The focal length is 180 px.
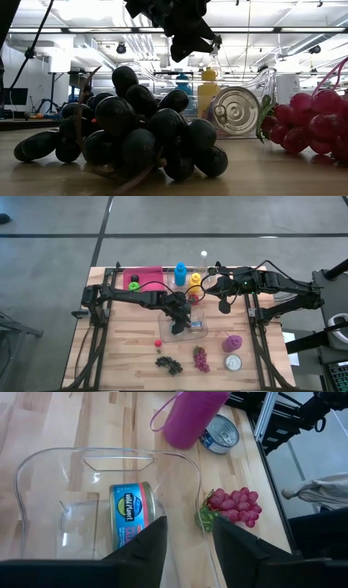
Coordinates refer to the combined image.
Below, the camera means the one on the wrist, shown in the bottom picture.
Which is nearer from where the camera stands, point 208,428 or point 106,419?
point 106,419

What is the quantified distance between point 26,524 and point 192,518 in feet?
0.742

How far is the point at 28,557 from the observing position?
19.9cm

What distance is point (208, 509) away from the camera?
0.864 feet

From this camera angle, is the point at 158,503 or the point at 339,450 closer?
the point at 158,503

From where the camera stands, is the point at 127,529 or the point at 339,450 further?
the point at 339,450

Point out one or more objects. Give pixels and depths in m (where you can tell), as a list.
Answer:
- clear plastic container [109, 450]
- tuna can [132, 514]: 0.177 m

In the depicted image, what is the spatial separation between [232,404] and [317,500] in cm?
100.9

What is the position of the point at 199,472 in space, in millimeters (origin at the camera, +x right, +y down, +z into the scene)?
(48, -38, 345)

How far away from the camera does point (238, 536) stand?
76mm

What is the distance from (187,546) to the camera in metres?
0.275

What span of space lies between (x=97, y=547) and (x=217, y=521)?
0.621 feet

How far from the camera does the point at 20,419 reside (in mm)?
258

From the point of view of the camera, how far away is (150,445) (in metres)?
0.327

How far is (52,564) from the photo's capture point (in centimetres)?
3.5

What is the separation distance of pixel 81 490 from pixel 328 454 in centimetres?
308.1

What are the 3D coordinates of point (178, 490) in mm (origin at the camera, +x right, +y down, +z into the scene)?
(6, -2, 311)

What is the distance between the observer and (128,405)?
13.66 inches
